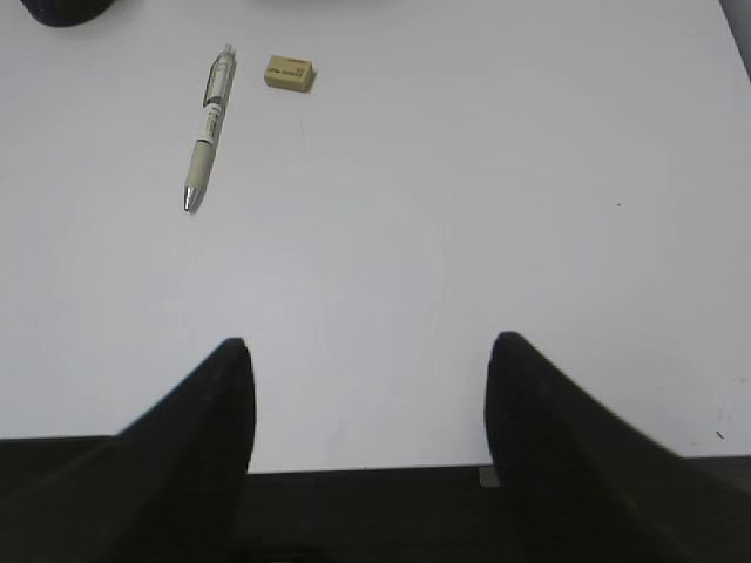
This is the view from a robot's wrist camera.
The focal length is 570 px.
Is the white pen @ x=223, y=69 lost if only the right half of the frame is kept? yes
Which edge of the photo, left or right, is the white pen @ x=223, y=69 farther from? right
